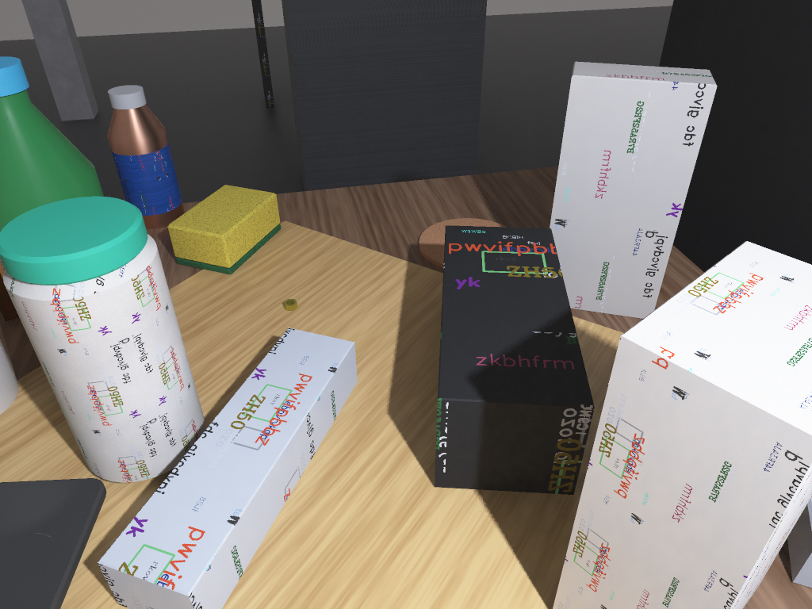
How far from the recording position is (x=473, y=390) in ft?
1.059

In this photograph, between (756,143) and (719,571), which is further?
(756,143)

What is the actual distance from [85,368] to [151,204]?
1.100 feet

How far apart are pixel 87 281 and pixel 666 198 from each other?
36.4 cm

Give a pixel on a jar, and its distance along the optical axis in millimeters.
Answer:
[105, 333], 298 millimeters

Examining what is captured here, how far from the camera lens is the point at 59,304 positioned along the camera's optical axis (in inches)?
11.15

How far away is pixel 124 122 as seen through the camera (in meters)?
0.563

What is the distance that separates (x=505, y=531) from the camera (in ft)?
1.101

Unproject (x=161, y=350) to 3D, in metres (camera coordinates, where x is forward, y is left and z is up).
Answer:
(0.327, 0.129, -0.024)

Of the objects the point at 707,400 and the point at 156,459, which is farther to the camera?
the point at 156,459

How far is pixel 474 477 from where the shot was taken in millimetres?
351

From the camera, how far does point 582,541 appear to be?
25.7 centimetres

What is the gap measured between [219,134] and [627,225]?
246.3cm

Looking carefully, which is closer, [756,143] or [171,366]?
[171,366]

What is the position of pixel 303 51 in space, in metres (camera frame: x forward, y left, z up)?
(1.730, 0.286, 0.705)

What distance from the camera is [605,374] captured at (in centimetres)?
43.7

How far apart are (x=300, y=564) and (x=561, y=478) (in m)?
0.148

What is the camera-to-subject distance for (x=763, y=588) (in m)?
0.310
